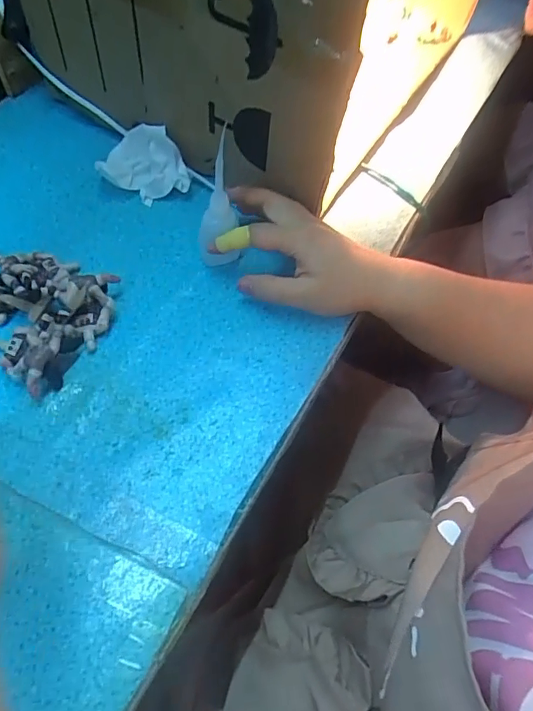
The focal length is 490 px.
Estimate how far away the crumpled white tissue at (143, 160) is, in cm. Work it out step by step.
Edges: (127, 132), (184, 193)
Real span ≈ 7.7 cm
Span in the image = sqrt((184 - 127)^2 + (193 - 132)^2) = 83 px
Depth = focal length * real span / span in the image = 490 * 7.7 / 83 = 45.5 cm
